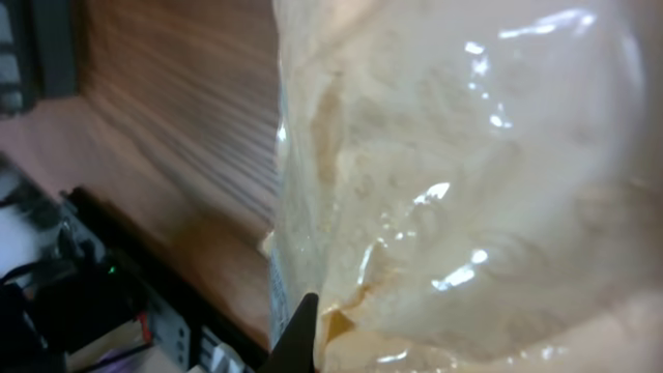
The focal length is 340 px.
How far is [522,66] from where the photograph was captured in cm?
11.7

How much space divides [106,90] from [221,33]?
0.527 ft

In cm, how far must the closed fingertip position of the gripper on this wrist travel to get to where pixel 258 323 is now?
18.8

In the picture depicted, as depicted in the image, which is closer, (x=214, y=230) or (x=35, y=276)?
(x=214, y=230)

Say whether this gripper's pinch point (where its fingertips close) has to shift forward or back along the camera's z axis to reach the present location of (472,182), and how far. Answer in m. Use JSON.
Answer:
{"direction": "forward", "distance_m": 0.039}

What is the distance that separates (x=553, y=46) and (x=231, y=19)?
0.16 meters

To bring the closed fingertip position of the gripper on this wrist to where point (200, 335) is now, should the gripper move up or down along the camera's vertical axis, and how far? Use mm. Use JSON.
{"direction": "down", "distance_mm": 87}

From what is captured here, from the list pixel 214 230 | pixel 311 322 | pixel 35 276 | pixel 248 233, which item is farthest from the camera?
pixel 35 276

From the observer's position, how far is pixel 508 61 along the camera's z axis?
11.9 centimetres

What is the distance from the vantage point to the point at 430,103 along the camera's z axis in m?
0.14

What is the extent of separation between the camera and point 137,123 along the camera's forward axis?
0.905 ft

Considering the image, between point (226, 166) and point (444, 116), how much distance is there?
0.15m

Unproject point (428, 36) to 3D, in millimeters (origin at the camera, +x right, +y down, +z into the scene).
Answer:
(39, -59, 131)

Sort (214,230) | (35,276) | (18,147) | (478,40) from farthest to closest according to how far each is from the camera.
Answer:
(18,147) > (35,276) > (214,230) > (478,40)

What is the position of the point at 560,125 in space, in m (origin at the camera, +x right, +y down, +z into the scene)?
(0.082, -0.021, 0.117)

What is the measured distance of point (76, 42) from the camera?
0.29 m

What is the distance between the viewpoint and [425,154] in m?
0.14

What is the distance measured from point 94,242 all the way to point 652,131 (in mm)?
403

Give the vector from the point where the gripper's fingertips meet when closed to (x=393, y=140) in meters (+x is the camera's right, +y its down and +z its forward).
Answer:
(0.029, -0.055, 0.054)

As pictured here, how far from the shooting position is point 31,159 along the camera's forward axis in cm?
45.3

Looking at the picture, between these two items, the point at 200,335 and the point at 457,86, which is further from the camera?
the point at 200,335

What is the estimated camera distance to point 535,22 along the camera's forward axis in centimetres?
11.2

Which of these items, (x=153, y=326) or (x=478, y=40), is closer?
(x=478, y=40)

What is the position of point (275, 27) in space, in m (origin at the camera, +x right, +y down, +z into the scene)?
(-0.028, -0.082, 0.174)

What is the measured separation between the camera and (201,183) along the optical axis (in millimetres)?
249

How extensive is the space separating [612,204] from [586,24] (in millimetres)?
60

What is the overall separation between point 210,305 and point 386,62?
24.9cm
